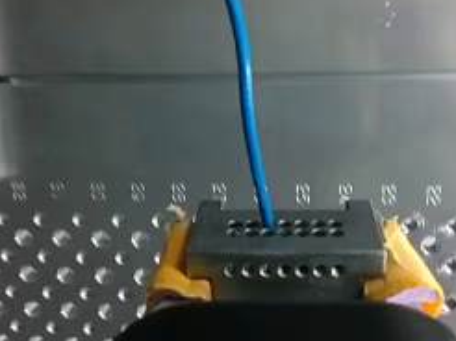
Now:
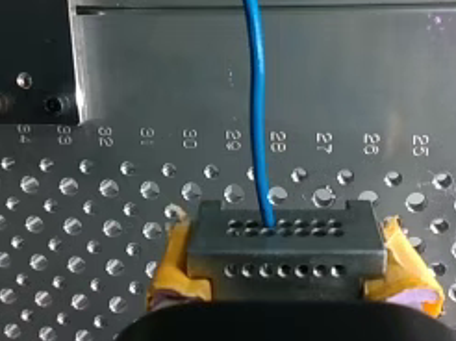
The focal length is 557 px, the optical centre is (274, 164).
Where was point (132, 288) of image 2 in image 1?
[50, 327]
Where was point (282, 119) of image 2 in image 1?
[179, 173]
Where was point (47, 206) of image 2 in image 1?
out of view
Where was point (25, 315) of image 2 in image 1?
out of view
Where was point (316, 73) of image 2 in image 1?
[206, 133]
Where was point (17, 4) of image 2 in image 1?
out of view
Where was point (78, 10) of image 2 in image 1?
out of view
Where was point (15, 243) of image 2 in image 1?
out of view
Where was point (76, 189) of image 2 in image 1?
out of view
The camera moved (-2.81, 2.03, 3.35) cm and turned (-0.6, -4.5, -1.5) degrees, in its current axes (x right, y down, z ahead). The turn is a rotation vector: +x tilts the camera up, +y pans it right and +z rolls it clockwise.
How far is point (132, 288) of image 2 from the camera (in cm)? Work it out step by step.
Same point in image 1: (50, 327)
Lens distortion: small
With the camera's turn undone = (50, 327) rotated by (0.6, 4.5, 1.5) degrees = (96, 311)
Disparity in x = 96 - 132 = -36 px
Pixels from centre = 96 - 274 = -178 px
Depth = (focal length * move right - pixels from centre * move ahead) / disparity = (557 * (-2.81) - (-178) * 3.35) / (-36) = (-1565.17 - (-596.3)) / (-36) = -968.87 / (-36) = 26.9 cm
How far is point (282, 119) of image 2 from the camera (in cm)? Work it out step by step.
Same point in image 1: (179, 173)
Lens distortion: small
With the camera's turn undone = (179, 173) rotated by (0.6, 4.5, 1.5) degrees = (223, 165)
Disparity in x = 223 - 282 = -59 px
Pixels from centre = 223 - 274 = -51 px
Depth = (focal length * move right - pixels from centre * move ahead) / disparity = (557 * (-2.81) - (-51) * 3.35) / (-59) = (-1565.17 - (-170.85)) / (-59) = -1394.32 / (-59) = 23.6 cm
